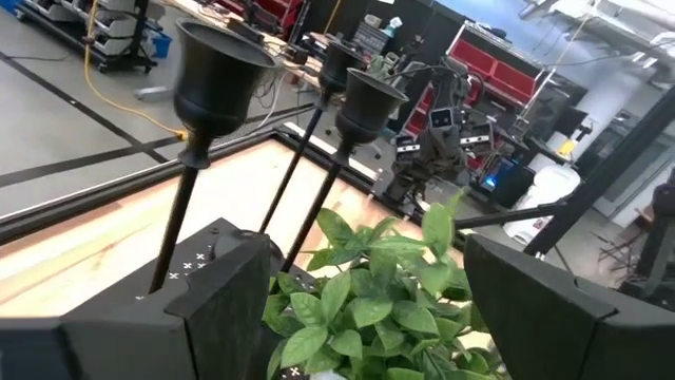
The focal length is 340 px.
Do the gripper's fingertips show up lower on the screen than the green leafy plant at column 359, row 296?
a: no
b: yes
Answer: a
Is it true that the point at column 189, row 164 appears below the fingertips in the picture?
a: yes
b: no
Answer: b
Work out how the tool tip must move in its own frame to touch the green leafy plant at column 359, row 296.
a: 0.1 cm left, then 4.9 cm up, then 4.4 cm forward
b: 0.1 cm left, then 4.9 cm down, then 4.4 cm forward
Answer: b
